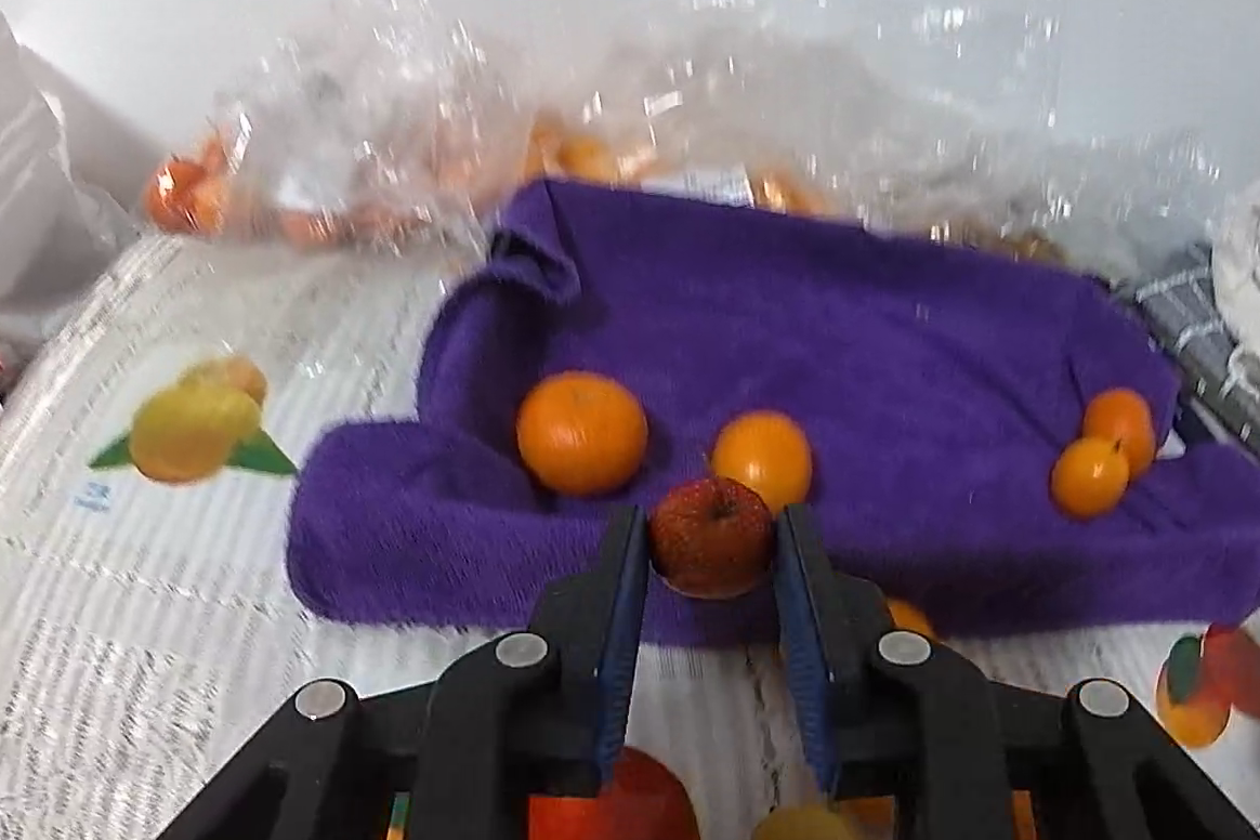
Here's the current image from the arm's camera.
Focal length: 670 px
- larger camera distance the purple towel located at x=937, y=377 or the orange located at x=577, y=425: purple towel
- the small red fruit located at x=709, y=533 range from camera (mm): 112
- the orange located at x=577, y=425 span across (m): 0.04
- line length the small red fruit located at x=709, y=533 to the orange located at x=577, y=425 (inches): 4
